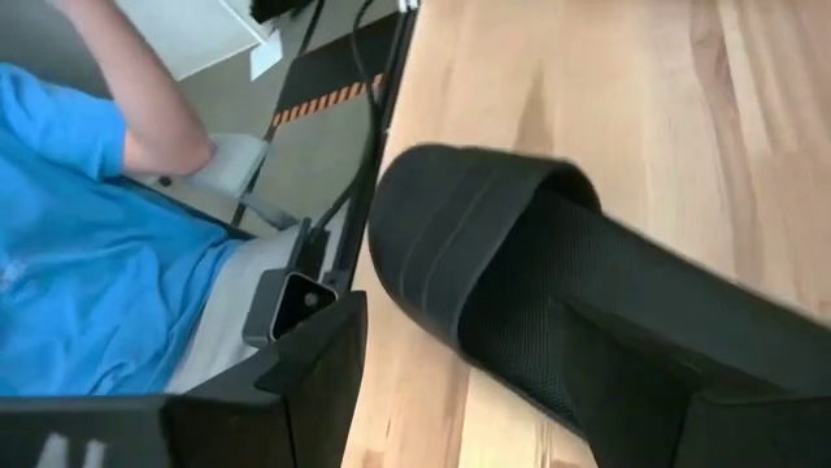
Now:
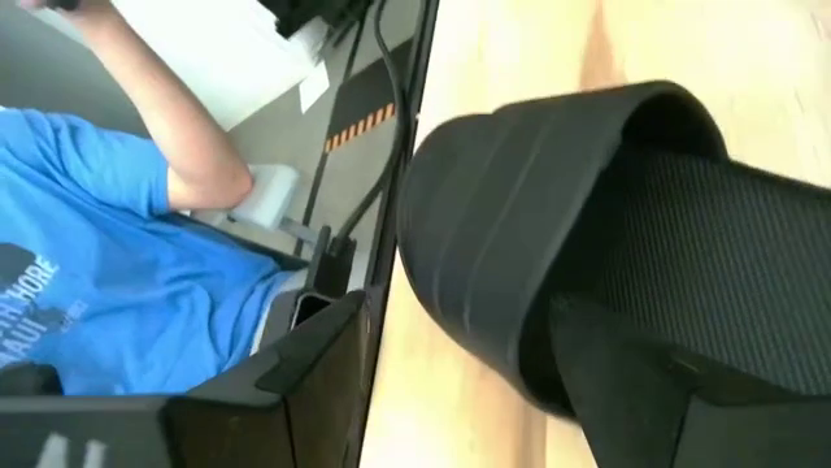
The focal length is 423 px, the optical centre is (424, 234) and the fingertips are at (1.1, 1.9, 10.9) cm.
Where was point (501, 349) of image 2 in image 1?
[446, 326]
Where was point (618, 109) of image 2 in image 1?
[537, 176]
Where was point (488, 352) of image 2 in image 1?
[436, 327]
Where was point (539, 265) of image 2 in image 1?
[474, 274]
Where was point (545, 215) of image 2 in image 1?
[485, 237]
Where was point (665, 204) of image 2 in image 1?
[561, 236]
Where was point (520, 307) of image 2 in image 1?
[460, 299]
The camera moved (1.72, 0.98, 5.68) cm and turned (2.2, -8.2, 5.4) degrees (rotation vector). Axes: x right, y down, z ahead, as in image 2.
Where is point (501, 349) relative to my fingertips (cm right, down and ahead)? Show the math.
Match in image 1: (446, 326)
Lens distortion: small
With the camera's turn undone = (446, 326) rotated by (-2.2, 8.2, -5.4) degrees = (518, 340)
Shift in x = 518 - 501 = 17 px
Pixels from centre = 518 - 424 = 94 px
Depth = (focal length · move right - pixels from centre · move ahead) / shift = (423 · 1.72 - 94 · 5.68) / 17 = (727.56 - 533.92) / 17 = 193.64 / 17 = 11.4 cm
Right of the camera = (x - centre x) · depth / focal length = (501 - 424) · 11.4 / 423 = 2.1 cm
Down from the camera = (y - centre y) · depth / focal length = (349 - 234) · 11.4 / 423 = 3.1 cm
Offset = (right, down, depth) - fingertips = (2.1, 3.1, 11.4) - (1.1, 1.9, 10.9) = (1.0, 1.2, 0.5) cm
Between the fingers? maybe
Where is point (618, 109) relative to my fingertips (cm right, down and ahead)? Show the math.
Match in image 1: (537, 176)
Lens distortion: small
With the camera's turn undone = (537, 176) rotated by (-2.2, 8.2, -5.4) degrees = (598, 176)
Shift in y = 176 - 109 = 67 px
Pixels from centre = 176 - 234 = -58 px
Depth = (focal length · move down - pixels from centre · move ahead) / shift = (423 · 0.98 - (-58) · 5.68) / 67 = (414.54 - (-329.44)) / 67 = 743.98 / 67 = 11.1 cm
Right of the camera = (x - centre x) · depth / focal length = (618 - 424) · 11.1 / 423 = 5.1 cm
Down from the camera = (y - centre y) · depth / focal length = (109 - 234) · 11.1 / 423 = -3.3 cm
Offset = (right, down, depth) - fingertips = (5.1, -3.3, 11.1) - (1.1, 1.9, 10.9) = (4.0, -5.2, 0.2) cm
Between the fingers? no
